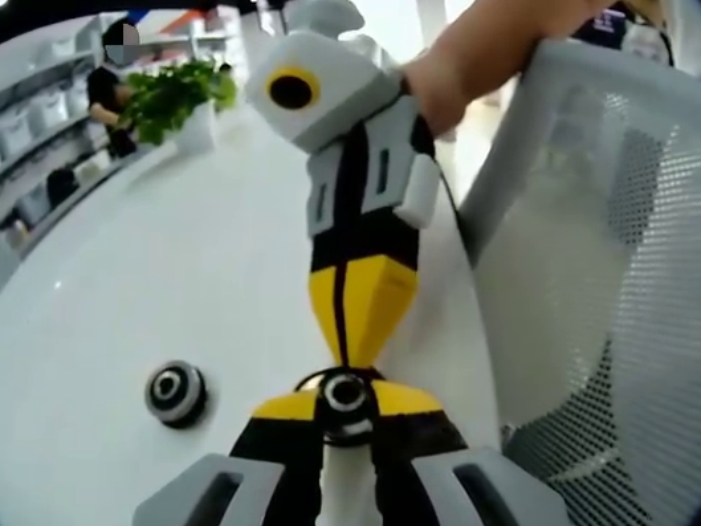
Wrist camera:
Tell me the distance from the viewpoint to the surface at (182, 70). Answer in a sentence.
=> Relative to the camera, the surface at (182, 70) sits at a depth of 20.2 inches.
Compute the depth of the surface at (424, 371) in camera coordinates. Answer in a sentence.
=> Along the camera's viewing axis, the surface at (424, 371) is 5.7 inches out.
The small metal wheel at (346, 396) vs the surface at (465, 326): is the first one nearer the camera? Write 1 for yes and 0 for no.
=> 1
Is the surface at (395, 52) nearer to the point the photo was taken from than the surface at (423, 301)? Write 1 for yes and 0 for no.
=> 0
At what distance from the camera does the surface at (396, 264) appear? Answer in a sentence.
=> The camera sees the surface at (396, 264) at a depth of 4.5 inches.
